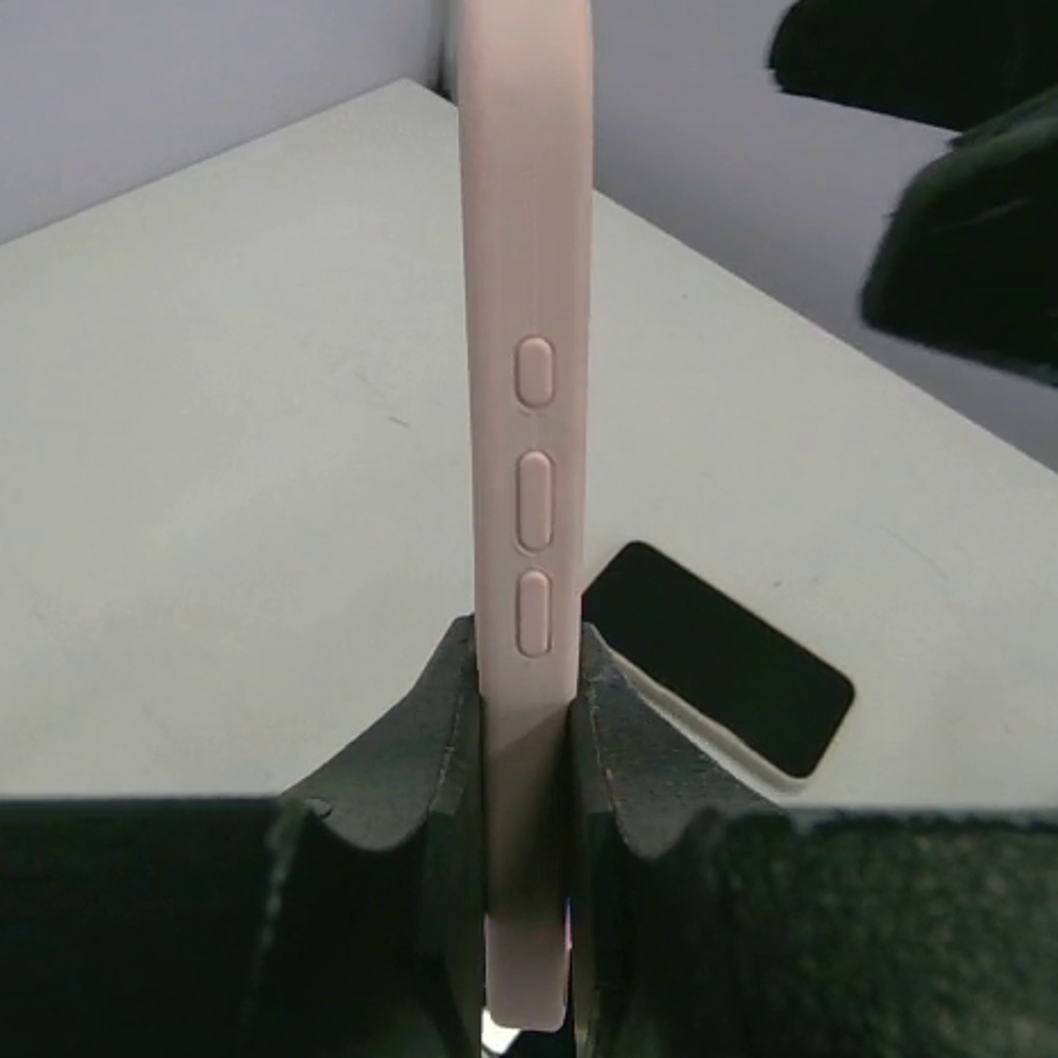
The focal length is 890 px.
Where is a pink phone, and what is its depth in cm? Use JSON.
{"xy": [523, 64], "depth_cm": 7.8}
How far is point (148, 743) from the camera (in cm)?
40.2
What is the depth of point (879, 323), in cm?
7.0
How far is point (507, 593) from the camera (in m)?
0.098
